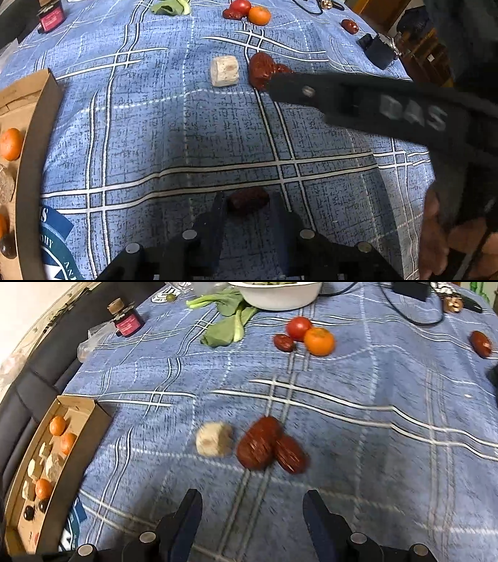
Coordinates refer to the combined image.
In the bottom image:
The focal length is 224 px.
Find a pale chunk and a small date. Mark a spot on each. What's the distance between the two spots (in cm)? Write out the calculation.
Pale chunk: pixel (214, 438), depth ≈ 16.6 cm
Small date: pixel (283, 342), depth ≈ 22.5 cm
Difference across the image ≈ 12.1 cm
Depth difference = 22.5 - 16.6 = 5.9 cm
Distance = sqrt(difference across the image^2 + depth difference^2) = sqrt(12.1^2 + 5.9^2) = 13.5 cm
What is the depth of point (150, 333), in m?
0.363
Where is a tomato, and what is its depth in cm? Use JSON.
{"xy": [298, 327], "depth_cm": 21.9}
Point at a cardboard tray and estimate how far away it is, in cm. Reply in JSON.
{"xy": [69, 410], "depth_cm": 32.3}
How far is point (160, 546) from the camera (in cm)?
7.0
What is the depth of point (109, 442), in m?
0.239
